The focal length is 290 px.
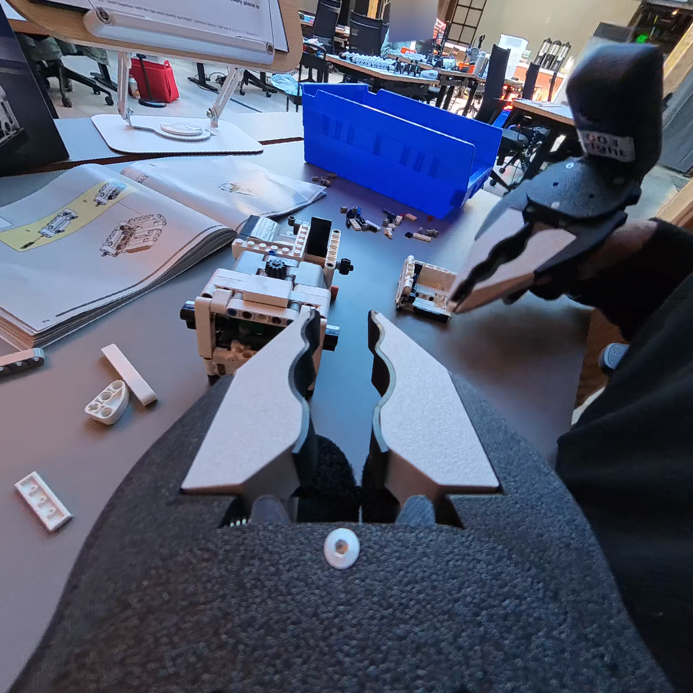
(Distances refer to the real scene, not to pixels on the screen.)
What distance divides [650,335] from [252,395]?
0.29 m

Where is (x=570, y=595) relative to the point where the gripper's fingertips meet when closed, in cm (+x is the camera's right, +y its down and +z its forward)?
(3.7, 5.5, -10.5)

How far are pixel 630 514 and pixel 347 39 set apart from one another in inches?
241.40

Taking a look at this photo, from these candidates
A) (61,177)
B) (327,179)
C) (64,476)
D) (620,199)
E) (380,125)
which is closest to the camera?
(64,476)

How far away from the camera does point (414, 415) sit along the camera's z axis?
81 millimetres

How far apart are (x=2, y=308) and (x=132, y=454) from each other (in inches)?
5.77

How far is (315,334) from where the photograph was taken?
0.408 ft

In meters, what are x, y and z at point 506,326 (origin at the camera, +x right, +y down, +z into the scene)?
(0.164, -0.020, 0.299)

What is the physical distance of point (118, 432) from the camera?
16.4 cm

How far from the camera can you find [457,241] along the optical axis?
0.41m

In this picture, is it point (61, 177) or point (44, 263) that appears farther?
point (61, 177)

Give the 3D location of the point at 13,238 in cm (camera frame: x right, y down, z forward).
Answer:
(-28.0, -9.1, 24.5)

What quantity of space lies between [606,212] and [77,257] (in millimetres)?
421

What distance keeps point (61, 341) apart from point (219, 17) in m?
0.45

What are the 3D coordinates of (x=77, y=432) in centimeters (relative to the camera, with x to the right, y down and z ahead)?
(-14.9, 4.8, 16.0)

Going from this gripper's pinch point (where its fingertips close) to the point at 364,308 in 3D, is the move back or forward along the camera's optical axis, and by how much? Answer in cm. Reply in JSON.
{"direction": "forward", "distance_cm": 12.5}

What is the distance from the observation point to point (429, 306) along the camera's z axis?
0.934 feet

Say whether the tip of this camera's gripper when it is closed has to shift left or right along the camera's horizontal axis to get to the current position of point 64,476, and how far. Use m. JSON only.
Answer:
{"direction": "left", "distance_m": 0.141}

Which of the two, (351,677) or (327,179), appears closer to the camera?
(351,677)

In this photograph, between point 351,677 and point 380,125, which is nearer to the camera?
point 351,677

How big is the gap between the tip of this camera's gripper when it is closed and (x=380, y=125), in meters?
0.40

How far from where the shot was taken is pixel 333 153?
474 millimetres

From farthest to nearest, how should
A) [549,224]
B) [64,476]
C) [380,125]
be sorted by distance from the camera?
[380,125], [549,224], [64,476]

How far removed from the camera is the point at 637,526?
0.14m

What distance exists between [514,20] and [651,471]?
303.45 inches

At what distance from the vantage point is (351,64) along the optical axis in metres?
2.55

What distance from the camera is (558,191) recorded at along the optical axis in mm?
241
